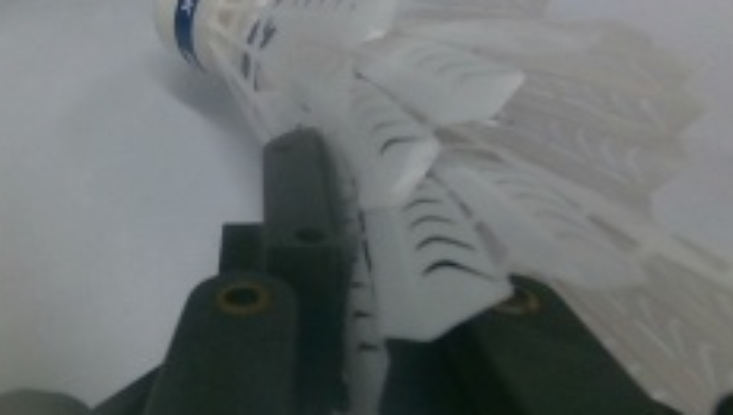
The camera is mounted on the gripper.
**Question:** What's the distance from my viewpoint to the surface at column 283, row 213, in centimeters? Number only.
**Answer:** 8.2

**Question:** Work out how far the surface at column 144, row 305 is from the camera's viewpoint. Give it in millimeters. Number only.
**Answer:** 128

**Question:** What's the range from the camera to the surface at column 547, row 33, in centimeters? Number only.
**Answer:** 15.1

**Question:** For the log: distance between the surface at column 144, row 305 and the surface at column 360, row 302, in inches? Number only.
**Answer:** 2.5

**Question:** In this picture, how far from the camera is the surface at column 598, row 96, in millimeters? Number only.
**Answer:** 136

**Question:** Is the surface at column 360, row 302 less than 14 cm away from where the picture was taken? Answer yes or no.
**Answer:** yes

